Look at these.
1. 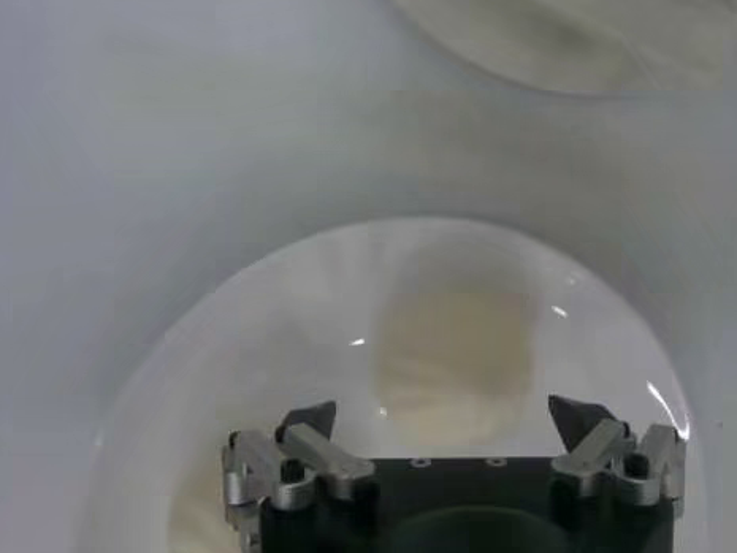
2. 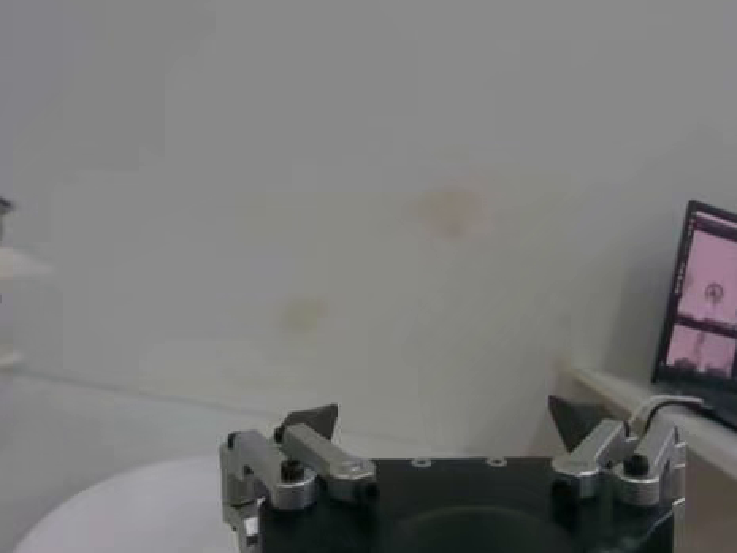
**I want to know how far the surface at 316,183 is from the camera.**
Approx. 68.5 centimetres.

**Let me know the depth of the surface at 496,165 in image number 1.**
Approx. 27.7 centimetres.

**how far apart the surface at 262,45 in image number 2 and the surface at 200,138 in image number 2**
Approx. 13.7 centimetres.

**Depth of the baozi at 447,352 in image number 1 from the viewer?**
Approx. 26.5 centimetres.

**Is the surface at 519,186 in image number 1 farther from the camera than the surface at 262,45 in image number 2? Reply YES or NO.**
NO.

